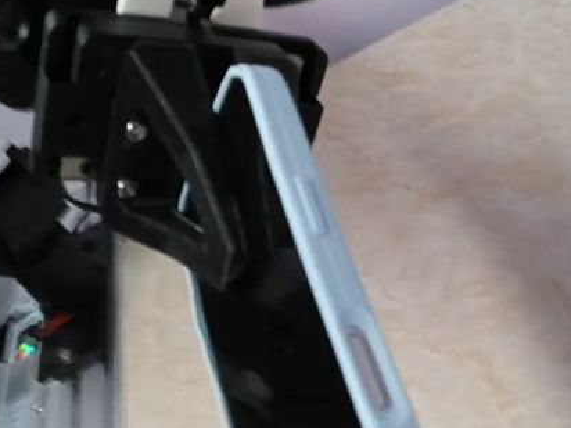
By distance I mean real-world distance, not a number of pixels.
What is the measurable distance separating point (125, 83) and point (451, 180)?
0.346 metres

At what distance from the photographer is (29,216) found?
543 mm

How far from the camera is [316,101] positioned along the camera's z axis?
262 mm

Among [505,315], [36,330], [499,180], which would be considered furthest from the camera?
[36,330]

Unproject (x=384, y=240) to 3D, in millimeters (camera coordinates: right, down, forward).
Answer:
(70, 19, 498)

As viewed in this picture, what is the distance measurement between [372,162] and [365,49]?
0.212 m

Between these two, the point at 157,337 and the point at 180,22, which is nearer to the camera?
the point at 180,22

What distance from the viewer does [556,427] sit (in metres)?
0.329

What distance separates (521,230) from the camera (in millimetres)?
441

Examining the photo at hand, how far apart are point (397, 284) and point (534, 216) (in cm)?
10.1

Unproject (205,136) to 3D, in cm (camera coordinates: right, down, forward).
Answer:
(-2.2, -2.2, 19.6)

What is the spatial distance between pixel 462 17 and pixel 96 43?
564 millimetres

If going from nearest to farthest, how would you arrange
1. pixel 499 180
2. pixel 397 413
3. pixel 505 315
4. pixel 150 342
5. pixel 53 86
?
pixel 397 413, pixel 53 86, pixel 505 315, pixel 499 180, pixel 150 342

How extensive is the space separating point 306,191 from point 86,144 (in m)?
0.106

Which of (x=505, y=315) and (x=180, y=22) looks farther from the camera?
(x=505, y=315)

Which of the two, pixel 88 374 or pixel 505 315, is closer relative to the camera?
pixel 505 315

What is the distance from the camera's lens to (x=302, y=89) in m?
0.261

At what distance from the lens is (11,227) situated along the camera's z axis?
53.1 centimetres

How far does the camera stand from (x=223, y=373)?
19.4 centimetres

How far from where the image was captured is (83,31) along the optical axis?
0.686 ft

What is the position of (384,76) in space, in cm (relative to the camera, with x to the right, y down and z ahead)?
(9.5, -13.3, 67.6)

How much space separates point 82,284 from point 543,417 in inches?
15.98

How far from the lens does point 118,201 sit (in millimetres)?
226
